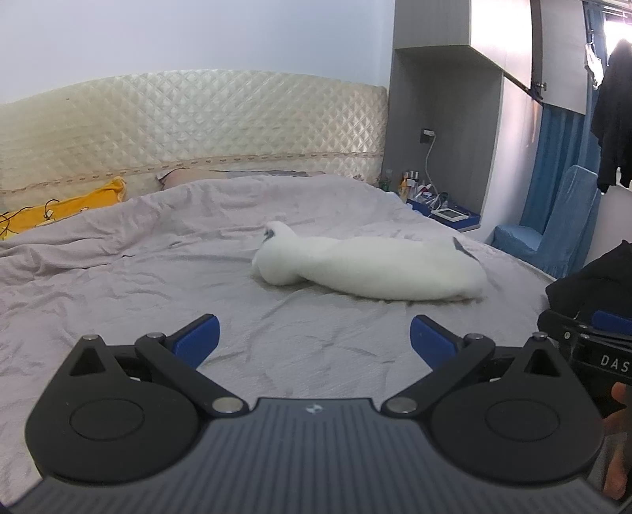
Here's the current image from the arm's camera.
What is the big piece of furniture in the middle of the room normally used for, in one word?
Sleeping
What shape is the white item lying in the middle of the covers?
Long and rounded, like a bolster
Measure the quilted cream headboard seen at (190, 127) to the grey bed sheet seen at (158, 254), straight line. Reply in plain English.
I get 589 millimeters.
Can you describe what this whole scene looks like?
This is a bedroom with a large bed covered in wrinkled grey bedding, and a long white plush-looking item lies on top of it. Behind the bed is a quilted cream headboard, with a cabinet, blue curtains and dark hanging clothing to the right. A dark gripper with two blue-tipped jaws fills the bottom of the view.
